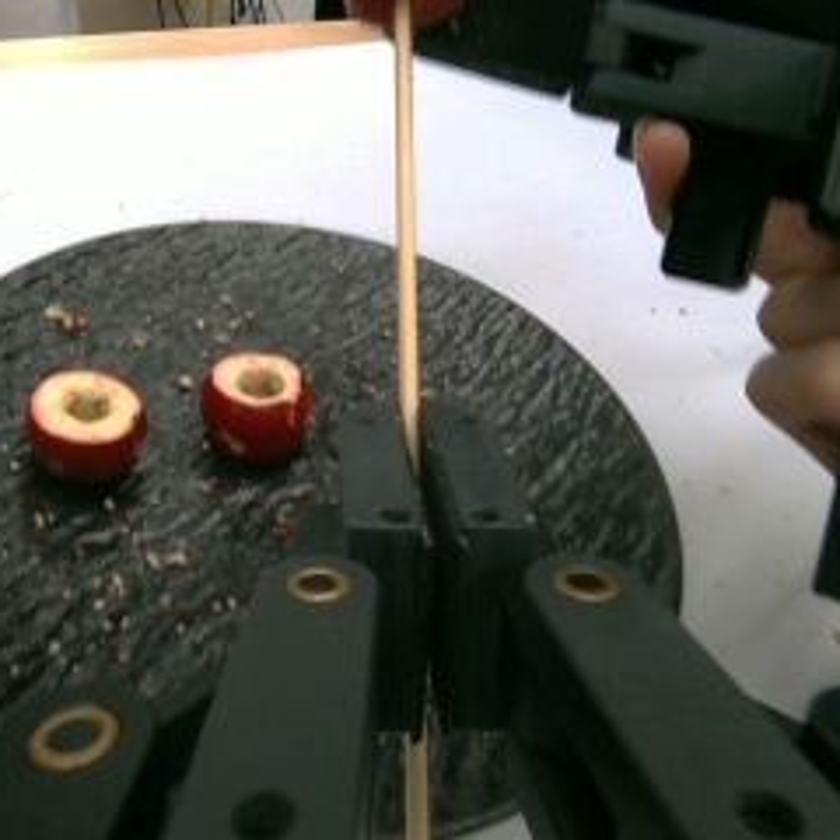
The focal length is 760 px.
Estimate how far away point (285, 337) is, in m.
0.25
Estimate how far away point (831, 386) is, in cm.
13.1
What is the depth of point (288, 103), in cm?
41.7
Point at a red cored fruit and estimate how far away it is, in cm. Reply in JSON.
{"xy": [89, 418], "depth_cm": 19.7}
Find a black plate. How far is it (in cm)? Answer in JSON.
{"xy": [47, 586], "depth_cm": 16.7}
